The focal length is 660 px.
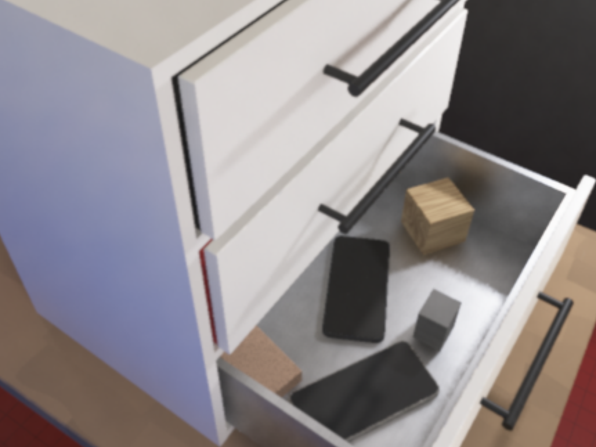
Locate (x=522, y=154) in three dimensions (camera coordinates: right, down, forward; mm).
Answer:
(395, -122, 1149)

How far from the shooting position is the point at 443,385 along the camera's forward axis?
0.695 m

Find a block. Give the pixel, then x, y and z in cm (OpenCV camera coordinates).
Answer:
(436, 320), at (14.4, 10.0, 69.2)

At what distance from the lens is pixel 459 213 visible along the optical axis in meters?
0.775

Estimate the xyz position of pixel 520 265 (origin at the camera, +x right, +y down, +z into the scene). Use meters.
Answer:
(0.270, 0.050, 0.800)

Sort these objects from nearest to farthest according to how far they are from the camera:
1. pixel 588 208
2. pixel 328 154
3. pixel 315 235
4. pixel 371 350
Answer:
pixel 328 154, pixel 315 235, pixel 371 350, pixel 588 208

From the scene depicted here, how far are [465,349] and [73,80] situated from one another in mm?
509

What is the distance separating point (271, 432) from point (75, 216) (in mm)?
263

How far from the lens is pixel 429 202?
786 millimetres

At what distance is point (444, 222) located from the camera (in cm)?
77.4

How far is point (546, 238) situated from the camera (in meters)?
0.691

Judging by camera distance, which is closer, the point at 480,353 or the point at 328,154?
the point at 328,154

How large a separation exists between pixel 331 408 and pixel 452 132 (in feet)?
2.252

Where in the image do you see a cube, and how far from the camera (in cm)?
(436, 215), 77.3 cm

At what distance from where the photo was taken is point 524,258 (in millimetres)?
807

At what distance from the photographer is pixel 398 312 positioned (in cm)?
75.5

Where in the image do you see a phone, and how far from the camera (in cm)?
[368, 392], 68.1 cm

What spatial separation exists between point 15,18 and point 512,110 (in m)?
0.894

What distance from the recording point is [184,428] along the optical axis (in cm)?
68.1
